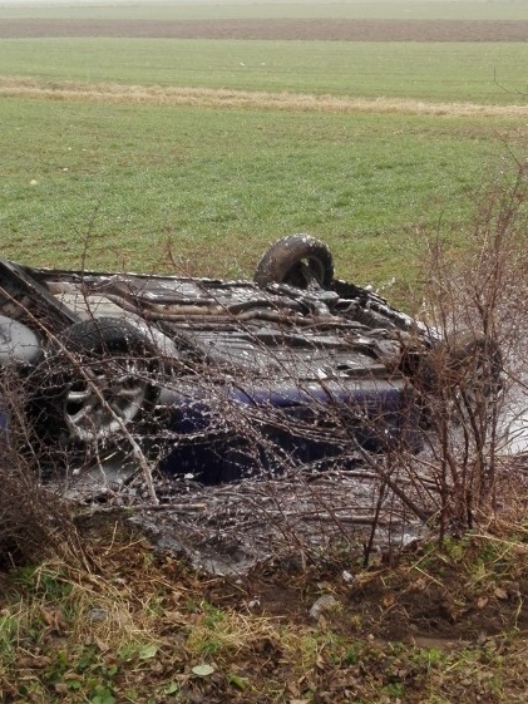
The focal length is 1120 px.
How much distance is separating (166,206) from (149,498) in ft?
47.3

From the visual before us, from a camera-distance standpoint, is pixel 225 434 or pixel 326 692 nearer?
pixel 326 692

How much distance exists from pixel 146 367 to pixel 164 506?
114 cm

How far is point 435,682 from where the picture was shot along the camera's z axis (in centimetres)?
392

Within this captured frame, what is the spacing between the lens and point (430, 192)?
790 inches

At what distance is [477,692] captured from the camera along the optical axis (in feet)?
12.7

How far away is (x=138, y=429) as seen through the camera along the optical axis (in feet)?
18.5

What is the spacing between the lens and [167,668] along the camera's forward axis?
3.81 meters

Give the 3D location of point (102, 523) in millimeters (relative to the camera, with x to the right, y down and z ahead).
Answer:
(-705, 749, 4843)

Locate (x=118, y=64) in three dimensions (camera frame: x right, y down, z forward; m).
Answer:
(-7.68, -15.13, 59.87)

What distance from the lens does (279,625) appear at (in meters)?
4.31

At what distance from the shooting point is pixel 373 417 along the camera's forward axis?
18.7ft

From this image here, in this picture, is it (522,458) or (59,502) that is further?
(522,458)

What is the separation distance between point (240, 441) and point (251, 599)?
128cm

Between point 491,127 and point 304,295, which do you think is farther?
point 491,127

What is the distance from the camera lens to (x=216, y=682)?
3.73 meters

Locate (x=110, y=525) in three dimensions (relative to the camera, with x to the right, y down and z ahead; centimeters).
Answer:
(-67, 76, 485)

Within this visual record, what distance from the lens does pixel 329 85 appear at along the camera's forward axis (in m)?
46.5

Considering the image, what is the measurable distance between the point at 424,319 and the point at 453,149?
21146mm

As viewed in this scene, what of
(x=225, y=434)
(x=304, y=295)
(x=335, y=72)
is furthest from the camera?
(x=335, y=72)

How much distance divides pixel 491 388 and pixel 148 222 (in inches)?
495

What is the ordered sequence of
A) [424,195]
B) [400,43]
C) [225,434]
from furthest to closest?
[400,43], [424,195], [225,434]

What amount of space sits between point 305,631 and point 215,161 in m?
21.5
